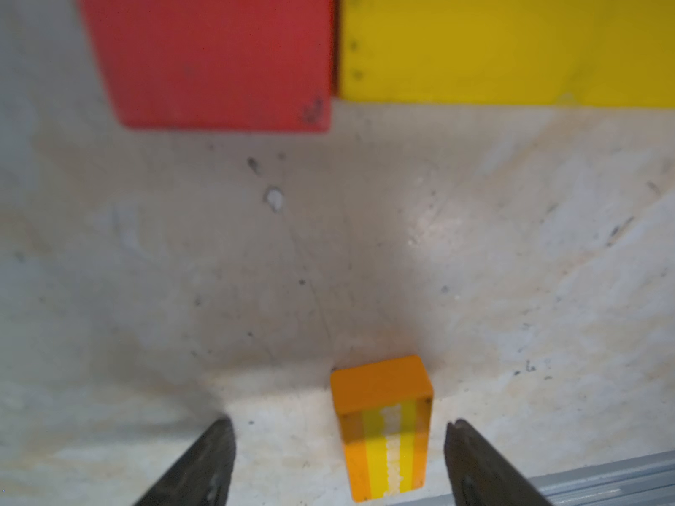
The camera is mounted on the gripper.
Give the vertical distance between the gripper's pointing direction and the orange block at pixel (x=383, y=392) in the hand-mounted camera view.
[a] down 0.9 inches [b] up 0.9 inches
[b] up 0.9 inches

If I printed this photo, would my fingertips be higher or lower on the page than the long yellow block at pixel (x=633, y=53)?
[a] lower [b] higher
[a] lower

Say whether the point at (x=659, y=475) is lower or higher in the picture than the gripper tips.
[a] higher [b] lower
[b] lower

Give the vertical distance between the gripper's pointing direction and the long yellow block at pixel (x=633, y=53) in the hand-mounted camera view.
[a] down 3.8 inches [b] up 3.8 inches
[b] up 3.8 inches

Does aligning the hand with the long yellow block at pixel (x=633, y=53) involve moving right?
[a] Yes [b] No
[a] Yes

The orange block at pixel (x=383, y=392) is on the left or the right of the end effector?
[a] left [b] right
[b] right

